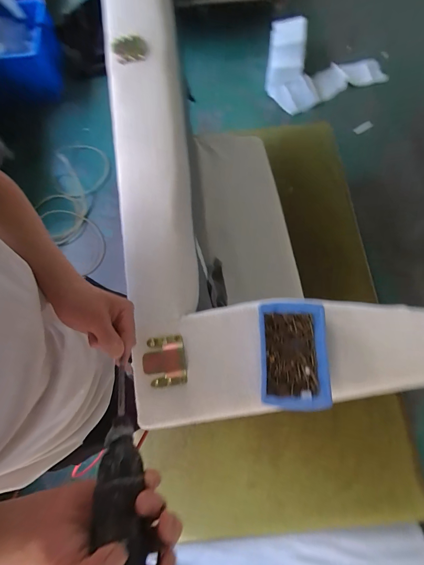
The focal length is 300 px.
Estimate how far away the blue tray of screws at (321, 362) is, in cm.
42.9
